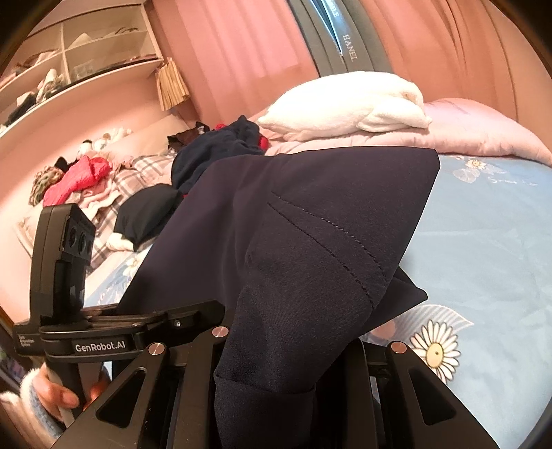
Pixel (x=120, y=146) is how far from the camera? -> Roughly 87.6 centimeters.
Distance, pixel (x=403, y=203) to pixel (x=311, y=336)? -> Roughly 5.8 centimeters.
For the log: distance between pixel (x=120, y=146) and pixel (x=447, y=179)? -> Roughly 137.1 centimeters.
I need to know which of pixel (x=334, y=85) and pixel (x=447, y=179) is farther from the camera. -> Pixel (x=334, y=85).
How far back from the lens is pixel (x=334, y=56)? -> Roughly 82.0 centimeters.
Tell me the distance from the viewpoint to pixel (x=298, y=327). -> Roughly 6.3 centimeters.
